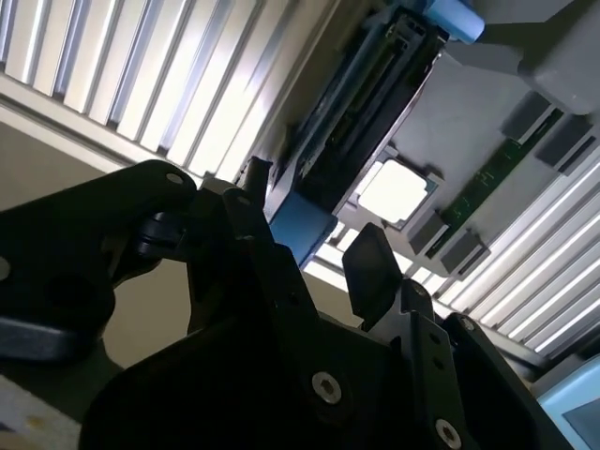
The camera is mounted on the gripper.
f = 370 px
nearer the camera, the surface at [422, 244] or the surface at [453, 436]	The surface at [453, 436]
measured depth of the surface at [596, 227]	31.7 cm
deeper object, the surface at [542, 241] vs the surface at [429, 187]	The surface at [542, 241]
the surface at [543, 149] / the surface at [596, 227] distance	11.1 cm
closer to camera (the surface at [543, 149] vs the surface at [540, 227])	The surface at [543, 149]
